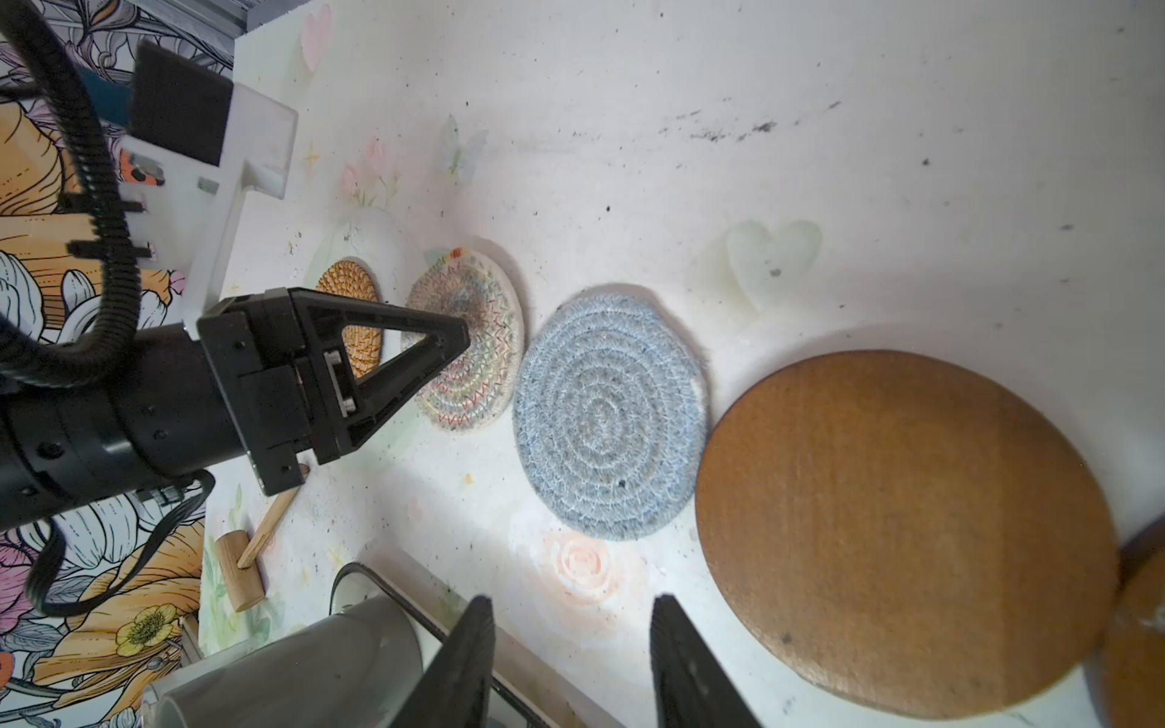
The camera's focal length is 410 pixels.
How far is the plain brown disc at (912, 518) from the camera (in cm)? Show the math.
Actual size ≈ 10.6 cm
Edges: (842, 695), (971, 372)
Size in the image = √((971 - 842)² + (695 - 372)²) = 348 px
Depth = focal length · actual size / size in the image = 410 · 10.6 / 348 = 12.5 cm
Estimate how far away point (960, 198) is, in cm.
12.8
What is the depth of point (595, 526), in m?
0.195
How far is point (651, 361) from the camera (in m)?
0.180
